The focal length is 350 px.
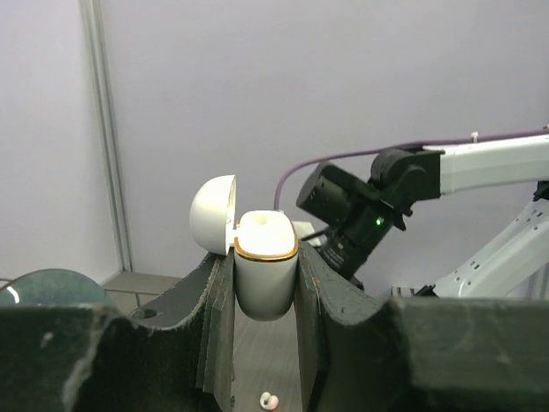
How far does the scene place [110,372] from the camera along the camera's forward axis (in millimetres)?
36

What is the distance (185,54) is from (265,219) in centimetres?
78.5

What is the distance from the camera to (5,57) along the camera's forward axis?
0.642m

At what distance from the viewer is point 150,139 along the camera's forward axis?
876 millimetres

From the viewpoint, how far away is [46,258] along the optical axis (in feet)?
2.457

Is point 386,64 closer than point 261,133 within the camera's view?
Yes

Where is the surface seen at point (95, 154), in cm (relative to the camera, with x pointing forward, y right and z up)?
(87.1, -45.2, 13.1)

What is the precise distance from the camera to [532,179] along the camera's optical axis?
16.43 inches

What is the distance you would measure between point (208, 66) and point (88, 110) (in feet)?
1.040

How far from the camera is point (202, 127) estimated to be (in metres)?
0.836

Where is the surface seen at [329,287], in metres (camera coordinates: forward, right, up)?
(0.091, 0.014, -0.021)

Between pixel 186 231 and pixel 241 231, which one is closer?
pixel 241 231

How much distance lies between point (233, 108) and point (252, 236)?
0.729 m

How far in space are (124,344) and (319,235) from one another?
43.8cm

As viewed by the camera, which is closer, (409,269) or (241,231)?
(241,231)

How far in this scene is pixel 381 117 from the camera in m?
0.735

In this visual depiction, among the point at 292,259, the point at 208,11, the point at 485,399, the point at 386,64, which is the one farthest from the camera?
the point at 208,11

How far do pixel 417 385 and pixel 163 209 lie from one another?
0.939 m

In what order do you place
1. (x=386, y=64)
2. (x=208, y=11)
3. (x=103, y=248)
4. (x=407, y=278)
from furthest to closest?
(x=103, y=248)
(x=407, y=278)
(x=208, y=11)
(x=386, y=64)

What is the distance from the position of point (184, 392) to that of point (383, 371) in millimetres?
39

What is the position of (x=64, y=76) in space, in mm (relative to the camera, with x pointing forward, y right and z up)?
(768, -469, 290)

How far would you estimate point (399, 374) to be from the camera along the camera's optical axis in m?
0.035

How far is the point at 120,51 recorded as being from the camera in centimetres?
83.6
